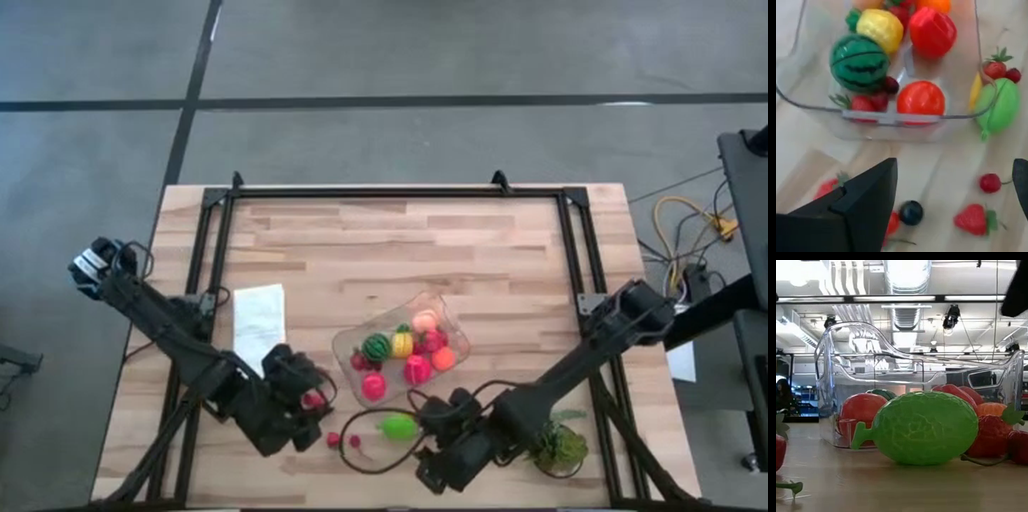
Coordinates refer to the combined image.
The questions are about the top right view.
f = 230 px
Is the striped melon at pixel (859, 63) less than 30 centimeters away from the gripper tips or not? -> yep
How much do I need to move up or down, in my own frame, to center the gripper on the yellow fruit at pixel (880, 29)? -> 7.3 centimeters up
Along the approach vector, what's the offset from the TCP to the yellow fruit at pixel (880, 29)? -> 18.2 centimeters
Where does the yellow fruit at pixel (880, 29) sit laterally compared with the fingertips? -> 7.4 centimeters to the left
